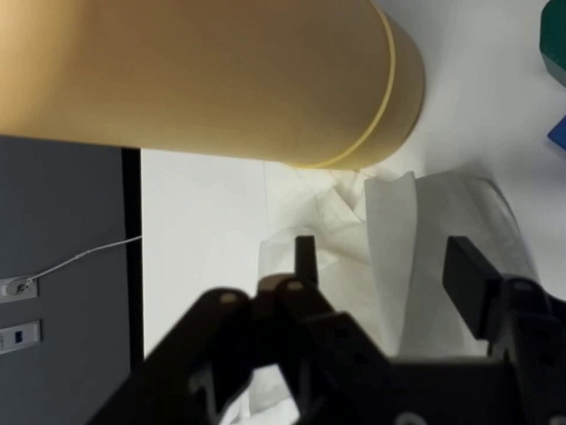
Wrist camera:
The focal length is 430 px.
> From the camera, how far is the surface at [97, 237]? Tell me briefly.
About 144.8 centimetres from the camera.
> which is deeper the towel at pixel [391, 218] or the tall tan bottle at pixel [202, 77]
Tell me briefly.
The towel sits farther back.
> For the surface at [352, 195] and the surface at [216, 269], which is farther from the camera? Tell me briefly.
That's the surface at [216, 269].
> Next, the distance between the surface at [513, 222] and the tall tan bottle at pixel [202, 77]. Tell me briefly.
17.1 centimetres or so.
